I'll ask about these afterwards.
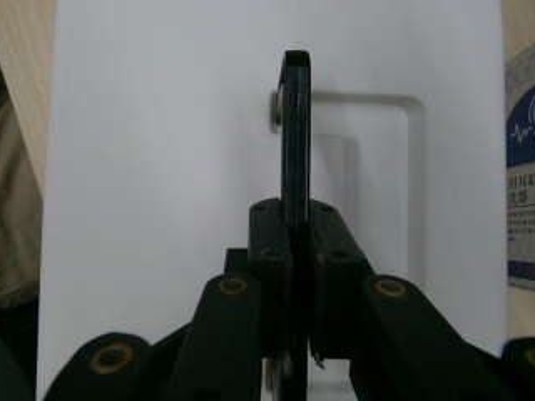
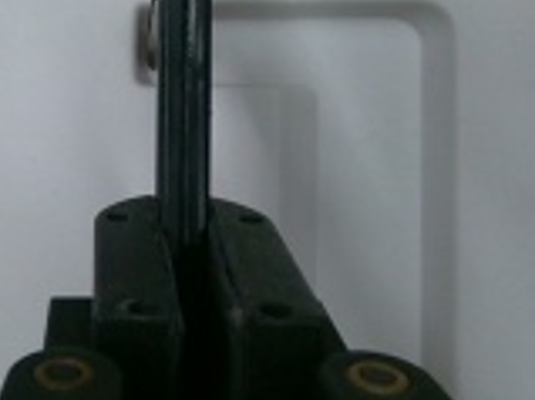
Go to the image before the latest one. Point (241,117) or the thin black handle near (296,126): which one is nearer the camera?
Looks like the thin black handle near (296,126).
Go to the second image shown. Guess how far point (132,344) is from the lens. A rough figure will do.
Estimated at 8 cm.
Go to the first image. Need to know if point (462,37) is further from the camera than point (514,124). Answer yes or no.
No
